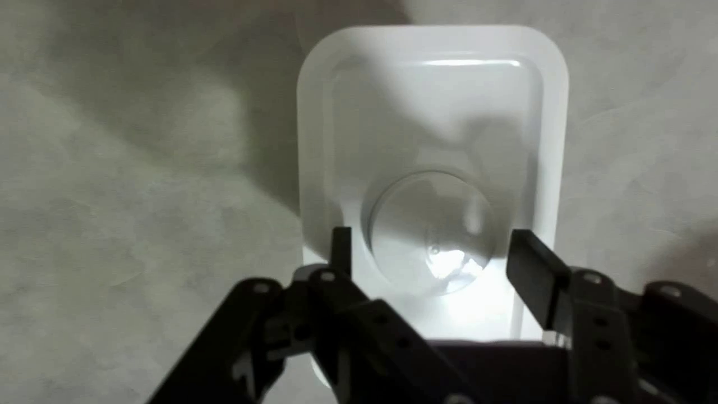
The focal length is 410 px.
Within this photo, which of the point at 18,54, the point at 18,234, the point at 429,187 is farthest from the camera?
the point at 18,234

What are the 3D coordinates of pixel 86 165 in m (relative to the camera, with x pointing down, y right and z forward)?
(-0.030, -0.211, 0.318)

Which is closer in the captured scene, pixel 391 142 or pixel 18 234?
pixel 391 142

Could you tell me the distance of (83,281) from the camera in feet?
1.13

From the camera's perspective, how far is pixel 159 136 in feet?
1.03

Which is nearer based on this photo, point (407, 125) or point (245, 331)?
point (245, 331)

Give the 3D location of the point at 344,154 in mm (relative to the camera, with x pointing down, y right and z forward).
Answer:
(-20, -7, 170)

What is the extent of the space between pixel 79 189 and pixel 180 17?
15.5cm

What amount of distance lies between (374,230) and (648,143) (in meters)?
0.28

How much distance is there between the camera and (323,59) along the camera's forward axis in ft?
0.51

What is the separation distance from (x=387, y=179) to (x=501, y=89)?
0.06 meters

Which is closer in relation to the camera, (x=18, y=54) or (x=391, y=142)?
(x=391, y=142)

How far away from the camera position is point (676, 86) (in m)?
0.32

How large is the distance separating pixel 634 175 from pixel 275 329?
13.44 inches

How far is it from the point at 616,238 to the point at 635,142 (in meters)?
0.08

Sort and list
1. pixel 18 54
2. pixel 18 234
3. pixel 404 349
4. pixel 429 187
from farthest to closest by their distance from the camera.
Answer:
pixel 18 234 > pixel 18 54 > pixel 429 187 > pixel 404 349

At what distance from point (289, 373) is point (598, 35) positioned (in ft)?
1.24

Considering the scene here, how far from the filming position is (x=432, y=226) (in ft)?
0.55

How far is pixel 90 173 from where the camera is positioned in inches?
12.59

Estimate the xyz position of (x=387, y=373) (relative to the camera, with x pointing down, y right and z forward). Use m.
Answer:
(0.033, 0.005, 0.080)

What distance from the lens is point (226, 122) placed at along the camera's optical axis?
314 mm

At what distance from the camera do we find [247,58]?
0.991 ft

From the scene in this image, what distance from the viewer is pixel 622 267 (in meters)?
0.36
